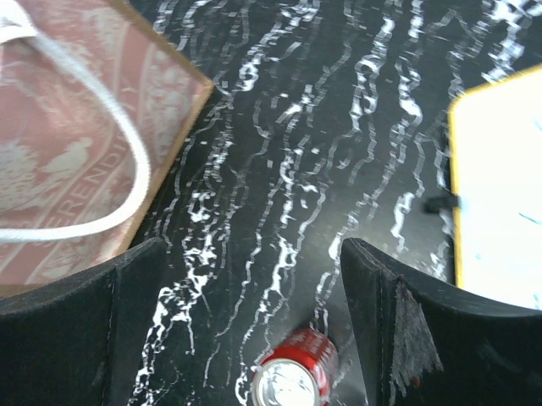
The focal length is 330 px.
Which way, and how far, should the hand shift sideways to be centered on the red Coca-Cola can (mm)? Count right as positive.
28
